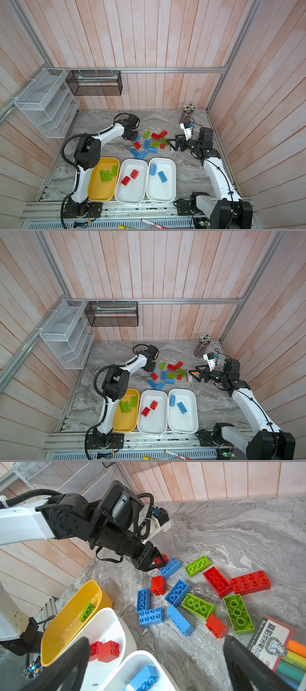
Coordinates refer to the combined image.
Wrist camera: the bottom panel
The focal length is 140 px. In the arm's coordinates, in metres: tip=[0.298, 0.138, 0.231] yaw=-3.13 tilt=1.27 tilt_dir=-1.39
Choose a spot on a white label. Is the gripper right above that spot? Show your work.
White label: at (270, 641)
Spot straight below the gripper: (216, 679)
Offset right in the picture ≈ 0.098 m
Offset up in the picture ≈ 0.038 m
Picture right, in the arm's axes = (cos(yaw), sin(yaw)) = (cos(-3.13), sin(-3.13)) = (-1.000, -0.012)
Picture up, in the arm's axes = (-sin(yaw), cos(yaw)) = (0.012, -1.000)
Move = offset right × picture right + offset up × picture up = 0.098 × (-1.000, -0.012) + 0.038 × (0.012, -1.000) = (-0.098, -0.039) m
Target = tip + move = (0.298, 0.138) + (-0.098, -0.039) = (0.200, 0.099) m
Length of the move = √((-0.098)² + (-0.039)²) = 0.105 m
Lined up (within 0.02 m)? 0.105 ≥ 0.02, so no
